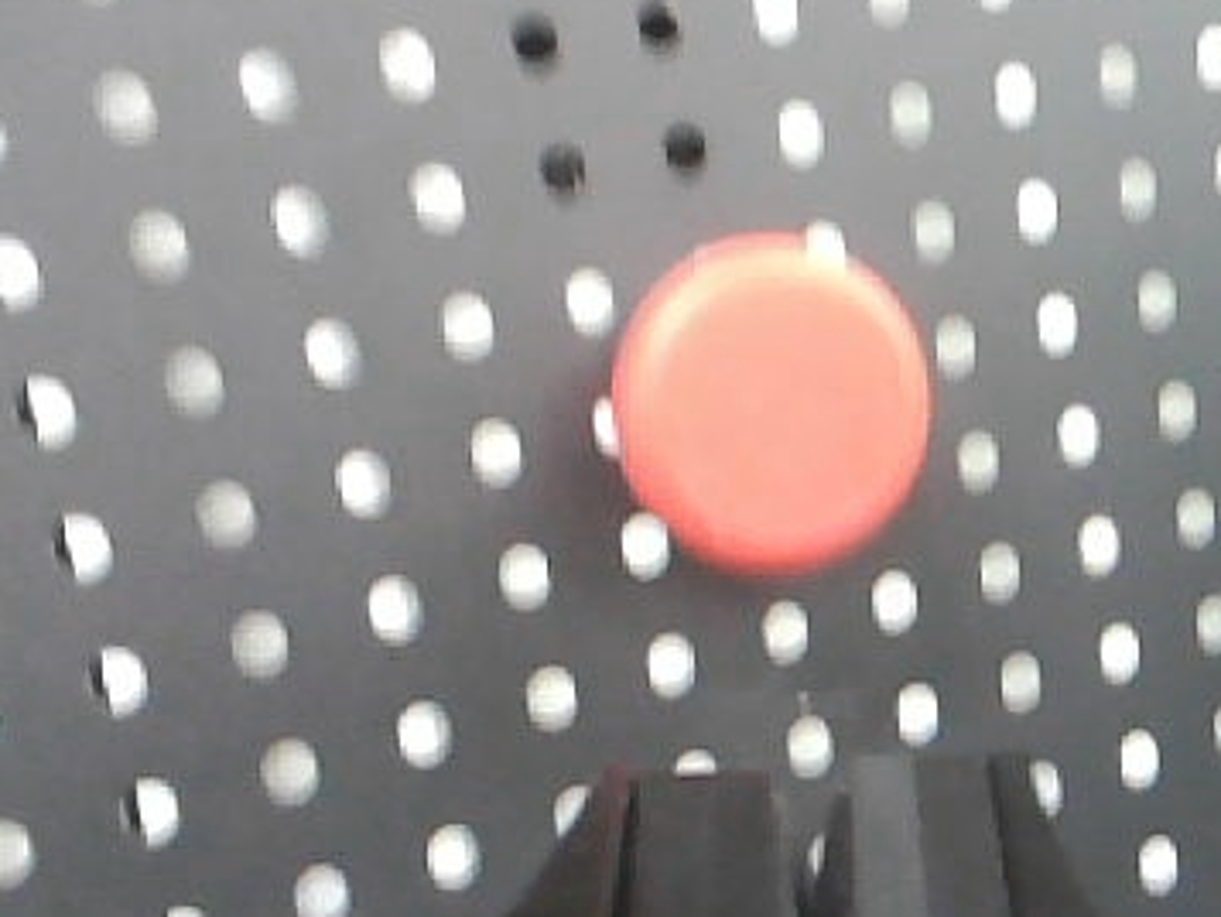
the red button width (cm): 3.8
